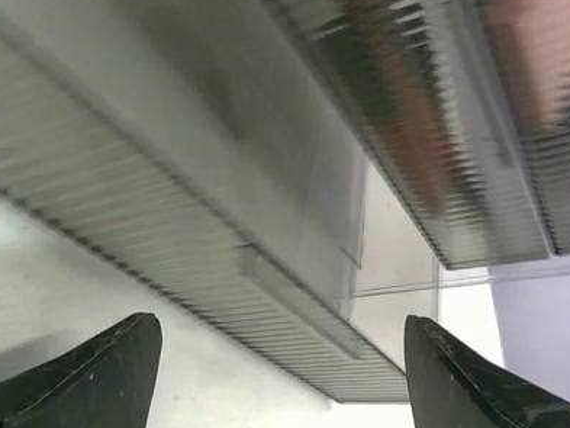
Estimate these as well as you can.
Which of the spot at <518, 158> and the spot at <154, 206> is the camera farther from?
A. the spot at <518, 158>
B. the spot at <154, 206>
A
So how far away from us is the spot at <515, 303> in this picture?
A. 68.3 cm
B. 39.5 cm
A
Tell me the distance between the camera and the spot at <241, 293>.
A. 30.2 cm
B. 18.7 cm
B
Could you tell me how far apart the spot at <515, 303> and the spot at <225, 314> really are?
A. 57.3 cm
B. 37.0 cm
A
What distance is the spot at <480, 380> from the camera at?
A. 3.8 cm
B. 9.4 cm
C. 2.4 cm
D. 5.9 cm
B
Of the two, the spot at <225, 314> and the spot at <392, 6>, which one is farther back?
A. the spot at <225, 314>
B. the spot at <392, 6>
A
